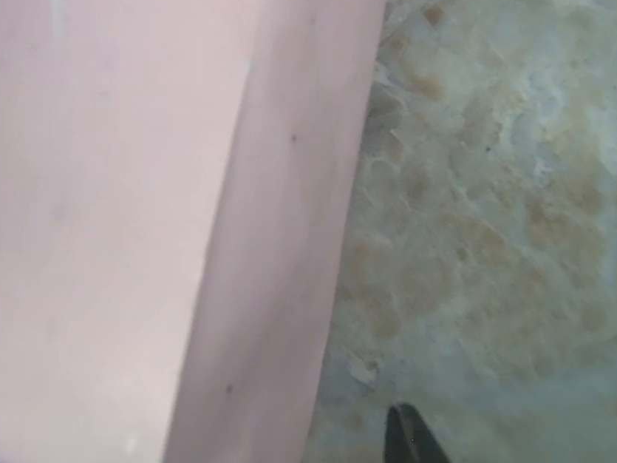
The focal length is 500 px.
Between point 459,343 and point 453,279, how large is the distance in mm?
14

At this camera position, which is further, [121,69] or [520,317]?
[520,317]

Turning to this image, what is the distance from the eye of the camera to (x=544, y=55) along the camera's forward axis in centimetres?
11.4

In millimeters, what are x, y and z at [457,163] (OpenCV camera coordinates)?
(36, -16, 120)

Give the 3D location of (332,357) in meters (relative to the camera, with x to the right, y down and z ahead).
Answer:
(0.006, 0.028, 0.130)

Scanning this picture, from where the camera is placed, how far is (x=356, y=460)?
12.8cm

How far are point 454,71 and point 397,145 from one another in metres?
0.022

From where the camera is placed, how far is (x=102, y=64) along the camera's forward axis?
6.2cm

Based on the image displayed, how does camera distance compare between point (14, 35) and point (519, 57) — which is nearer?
point (14, 35)

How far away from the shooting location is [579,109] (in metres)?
0.112

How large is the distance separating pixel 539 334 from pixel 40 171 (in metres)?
0.104

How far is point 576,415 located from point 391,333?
0.041 m

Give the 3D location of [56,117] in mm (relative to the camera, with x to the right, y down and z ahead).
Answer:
(-33, -14, 64)

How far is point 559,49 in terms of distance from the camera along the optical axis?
113 millimetres

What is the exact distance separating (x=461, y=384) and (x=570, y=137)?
0.058 m

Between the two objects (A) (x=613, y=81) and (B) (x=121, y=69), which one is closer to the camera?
(B) (x=121, y=69)

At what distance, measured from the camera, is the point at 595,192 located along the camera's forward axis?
112 mm

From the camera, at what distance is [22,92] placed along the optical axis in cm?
6.4

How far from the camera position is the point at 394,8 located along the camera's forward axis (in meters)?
0.124

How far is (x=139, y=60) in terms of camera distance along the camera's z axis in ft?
0.200
